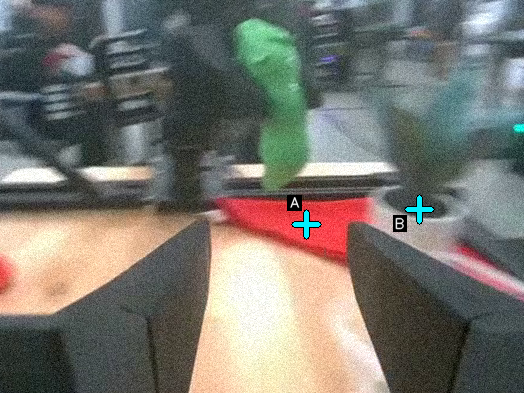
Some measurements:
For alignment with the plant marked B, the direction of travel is right.
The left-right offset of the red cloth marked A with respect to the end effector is 8.3 cm right.
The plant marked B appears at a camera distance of 44.4 cm.
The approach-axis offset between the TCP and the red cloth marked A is 39.1 cm.
